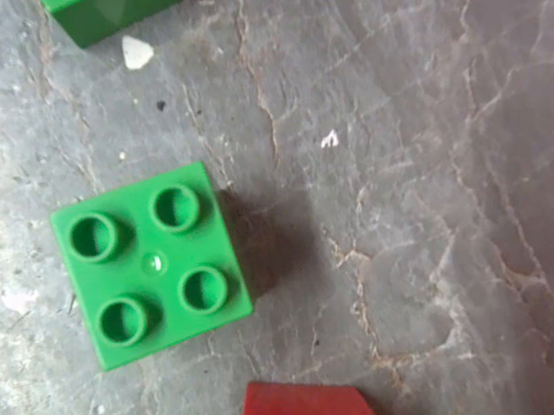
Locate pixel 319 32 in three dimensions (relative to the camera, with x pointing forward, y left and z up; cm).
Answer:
(14.2, -1.4, 4.9)

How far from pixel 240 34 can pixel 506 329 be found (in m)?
0.116

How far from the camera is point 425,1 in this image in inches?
5.66

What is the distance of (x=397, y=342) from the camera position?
0.132m

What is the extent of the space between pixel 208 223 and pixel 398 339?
69mm

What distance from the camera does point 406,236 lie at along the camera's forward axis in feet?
0.445

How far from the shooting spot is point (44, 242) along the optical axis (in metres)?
0.134

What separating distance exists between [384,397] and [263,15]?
11.2 cm

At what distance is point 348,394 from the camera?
0.121m

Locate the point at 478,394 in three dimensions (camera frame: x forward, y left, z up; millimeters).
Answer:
(131, -62, -54)

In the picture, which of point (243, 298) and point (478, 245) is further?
point (478, 245)

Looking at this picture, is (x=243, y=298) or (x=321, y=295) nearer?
(x=243, y=298)

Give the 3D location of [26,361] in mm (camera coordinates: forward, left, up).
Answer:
(130, 67, -39)

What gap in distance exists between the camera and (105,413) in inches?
5.06

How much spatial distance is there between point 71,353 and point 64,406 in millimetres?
13

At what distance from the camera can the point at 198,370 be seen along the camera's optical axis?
0.130 meters

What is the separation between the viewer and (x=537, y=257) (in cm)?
13.6

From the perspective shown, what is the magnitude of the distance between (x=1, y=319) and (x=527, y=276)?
0.153m

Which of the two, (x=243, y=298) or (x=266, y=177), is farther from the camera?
(x=266, y=177)

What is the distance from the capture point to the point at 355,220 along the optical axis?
0.136m
